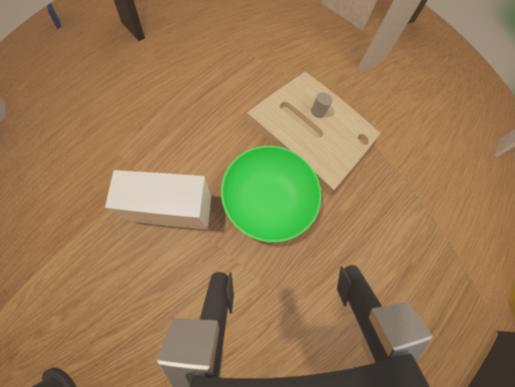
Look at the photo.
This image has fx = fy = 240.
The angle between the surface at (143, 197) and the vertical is 90 degrees.
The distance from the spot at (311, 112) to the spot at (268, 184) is 6.8 inches.
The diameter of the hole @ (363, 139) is 1.0 inches.
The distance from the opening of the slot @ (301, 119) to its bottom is 0.7 inches.
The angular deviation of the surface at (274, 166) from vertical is 50 degrees.
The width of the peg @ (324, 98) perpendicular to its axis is 1.3 inches.
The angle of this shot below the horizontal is 71 degrees.
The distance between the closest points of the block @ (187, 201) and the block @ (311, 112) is 6.1 inches.
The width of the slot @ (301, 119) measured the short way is 1.0 inches.
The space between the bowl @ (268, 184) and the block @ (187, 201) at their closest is 0.8 inches.
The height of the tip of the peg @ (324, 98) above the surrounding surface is 1.7 inches.
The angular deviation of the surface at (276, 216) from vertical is 86 degrees.
